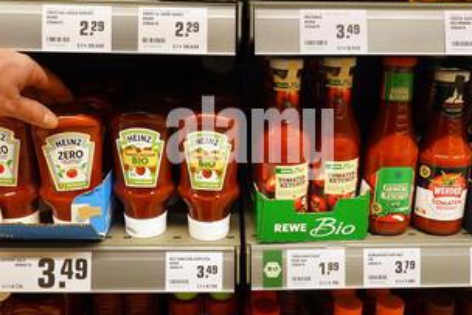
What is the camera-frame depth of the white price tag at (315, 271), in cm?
110.4
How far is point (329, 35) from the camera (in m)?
1.00
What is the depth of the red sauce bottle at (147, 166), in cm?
112.9
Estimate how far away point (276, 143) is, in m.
1.12
